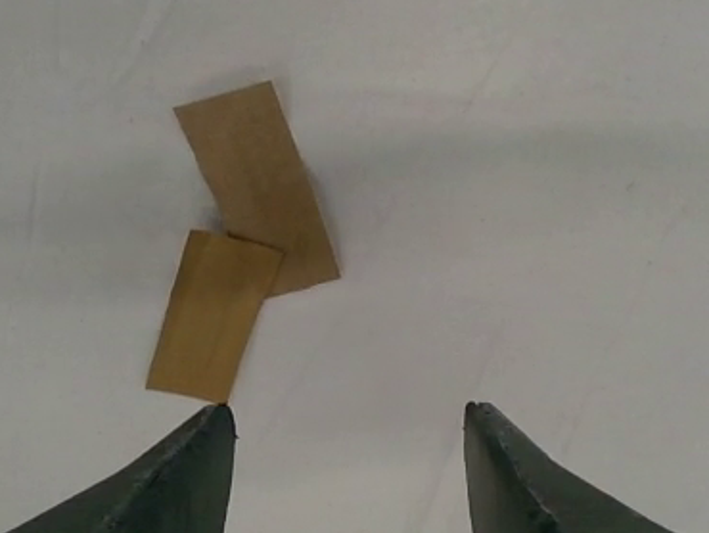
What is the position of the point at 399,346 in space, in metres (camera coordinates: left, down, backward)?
(-0.013, 0.023, -0.219)

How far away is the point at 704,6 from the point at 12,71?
0.170 meters

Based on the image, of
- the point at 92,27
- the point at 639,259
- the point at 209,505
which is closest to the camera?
the point at 209,505

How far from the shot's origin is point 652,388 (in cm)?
22.8

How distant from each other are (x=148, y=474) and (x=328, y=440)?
0.432 ft

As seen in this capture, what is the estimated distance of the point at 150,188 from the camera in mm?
198

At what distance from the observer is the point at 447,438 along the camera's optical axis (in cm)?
23.3

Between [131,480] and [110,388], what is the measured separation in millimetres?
127

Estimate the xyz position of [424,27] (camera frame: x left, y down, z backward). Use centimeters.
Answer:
(-1.7, -5.8, -18.3)

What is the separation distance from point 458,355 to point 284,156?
0.258 feet

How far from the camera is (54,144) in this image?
0.193m

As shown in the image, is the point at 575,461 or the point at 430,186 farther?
the point at 575,461

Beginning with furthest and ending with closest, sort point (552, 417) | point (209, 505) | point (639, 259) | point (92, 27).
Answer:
point (552, 417), point (639, 259), point (92, 27), point (209, 505)

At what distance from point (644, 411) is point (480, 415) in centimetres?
12.2

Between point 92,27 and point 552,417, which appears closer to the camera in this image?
point 92,27

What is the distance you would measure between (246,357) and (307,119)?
0.072 m

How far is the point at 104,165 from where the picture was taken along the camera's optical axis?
0.196m

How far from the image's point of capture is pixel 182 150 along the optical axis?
194mm

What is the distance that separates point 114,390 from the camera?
0.223 metres

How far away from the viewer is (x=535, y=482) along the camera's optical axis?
0.098 meters

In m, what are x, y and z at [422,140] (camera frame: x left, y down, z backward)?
(-0.018, -0.032, -0.195)

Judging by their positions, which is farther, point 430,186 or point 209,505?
point 430,186

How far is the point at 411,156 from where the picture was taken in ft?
0.644
